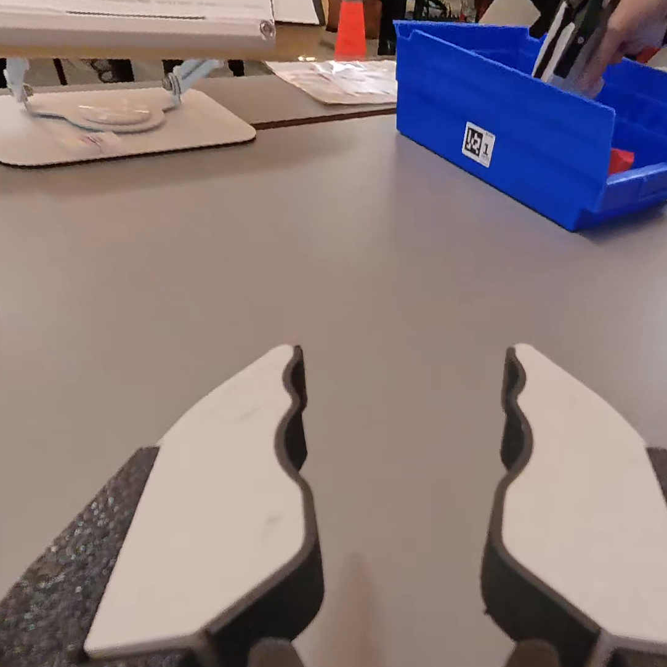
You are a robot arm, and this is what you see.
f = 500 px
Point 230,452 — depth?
~9.1 centimeters.

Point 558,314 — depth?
~33.6 centimeters.

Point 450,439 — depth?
~24.4 centimeters.

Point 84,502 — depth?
~21.5 centimeters.

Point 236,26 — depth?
~43.1 centimeters.

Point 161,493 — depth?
~8.3 centimeters.

